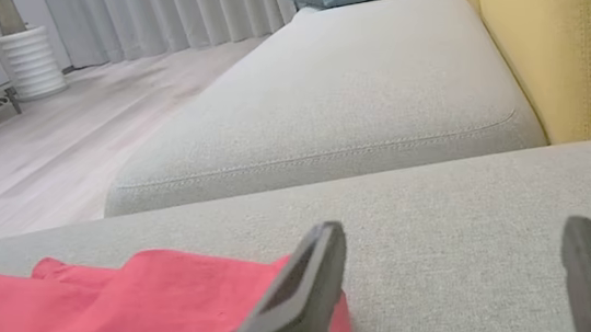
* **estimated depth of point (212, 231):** 43 centimeters
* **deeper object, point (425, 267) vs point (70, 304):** point (425, 267)
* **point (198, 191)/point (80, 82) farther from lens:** point (80, 82)
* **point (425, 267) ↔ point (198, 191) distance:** 44 centimeters
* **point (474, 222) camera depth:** 32 centimeters
